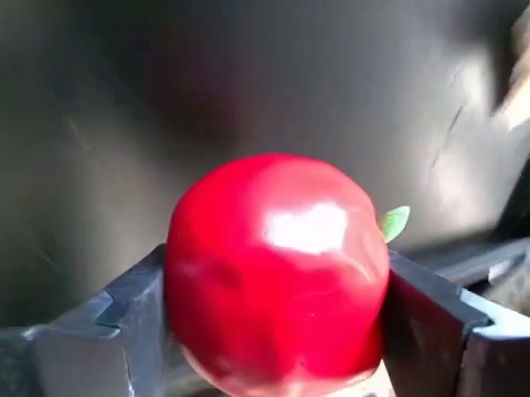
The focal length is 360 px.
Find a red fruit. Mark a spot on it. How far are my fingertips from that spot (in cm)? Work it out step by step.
Where the fingertips would meet: pixel (278, 260), depth ≈ 10.9 cm
Red fruit: pixel (274, 274), depth ≈ 7.4 cm
Forward = object depth - fingertip depth = 7.4 - 10.9 = -3.5 cm
Right of the fingertips ≈ -0.4 cm
Down from the fingertips ≈ -0.3 cm
Straight-line distance = √(forward² + right² + down²) = √((-3.5)² + (-0.4)² + (-0.3)²) = 3.5 cm
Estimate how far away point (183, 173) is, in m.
0.150
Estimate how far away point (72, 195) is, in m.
0.138
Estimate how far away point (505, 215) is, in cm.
26.9
